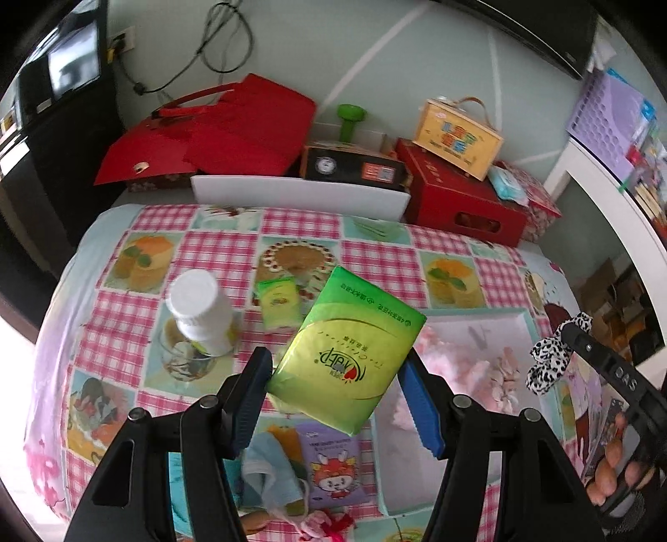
Q: Sorting items by how far they are from the camera, farthest first, does the green packet at (357,334) come after the white bottle at (202,311)?
A: Yes
Q: Tapping the white bottle at (202,311) on its left side as the camera sees it: will that move the white bottle at (202,311) away from the green packet at (357,334)?
A: No
Q: In a horizontally mirrored copy of this shot, the white bottle at (202,311) sits on which side of the green packet at (357,334), right or left?
A: Right
Q: If the camera focused exactly on the white bottle at (202,311), would the green packet at (357,334) be blurred because it lies behind the focus or in front of the focus?
A: In front of the focus
